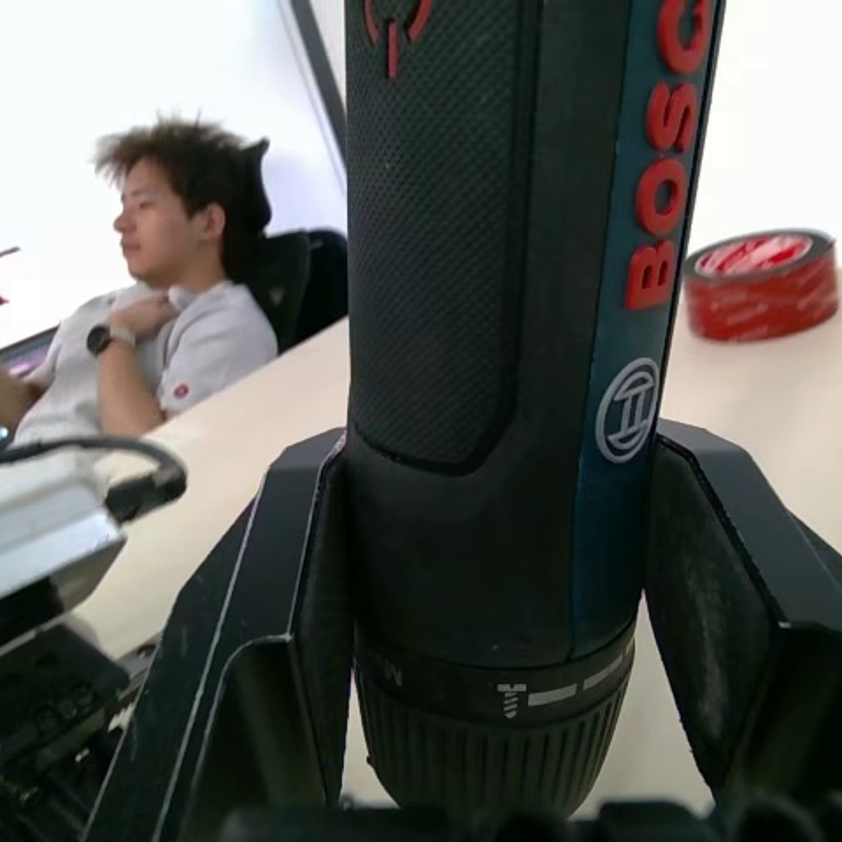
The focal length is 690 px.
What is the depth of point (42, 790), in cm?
16.2
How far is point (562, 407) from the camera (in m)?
0.066
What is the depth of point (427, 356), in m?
0.067
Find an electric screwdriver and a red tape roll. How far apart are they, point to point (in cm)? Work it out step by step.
Electric screwdriver: pixel (523, 141), depth ≈ 5.8 cm
Red tape roll: pixel (765, 285), depth ≈ 46.8 cm
Difference in the image plane ≈ 23.2 cm
Depth difference = 46.8 - 5.8 = 41.0 cm
Straight-line distance = √(difference in the image plane² + depth difference²) = √(23.2² + 41.0²) = 47.1 cm
